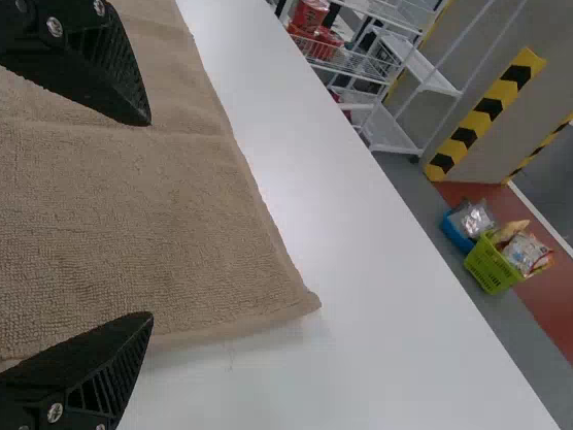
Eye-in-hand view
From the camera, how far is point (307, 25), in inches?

The depth is 65.0 in.

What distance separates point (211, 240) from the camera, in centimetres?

29.5 cm or so.

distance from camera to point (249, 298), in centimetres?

Point (249, 298) sits about 27.5 cm away.

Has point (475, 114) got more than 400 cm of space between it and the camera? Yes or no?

no

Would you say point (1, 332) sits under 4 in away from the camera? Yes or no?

no

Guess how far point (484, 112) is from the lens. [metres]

Its depth is about 2.017 m.

